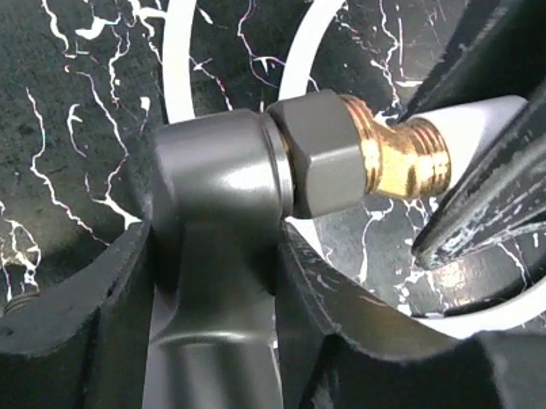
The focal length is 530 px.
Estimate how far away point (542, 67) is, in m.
0.134
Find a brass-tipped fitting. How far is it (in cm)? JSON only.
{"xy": [405, 156], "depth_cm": 11.7}
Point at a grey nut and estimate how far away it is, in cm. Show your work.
Location: (316, 122)
Edge pixels: (305, 95), (335, 211)
Size in pixels = √((335 - 305)² + (211 - 95)²) = 120 px
True size ≈ 2.6 cm
Depth = focal length · true size / size in pixels = 530 · 2.6 / 120 = 11.5 cm
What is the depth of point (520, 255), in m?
0.325
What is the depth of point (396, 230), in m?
0.309
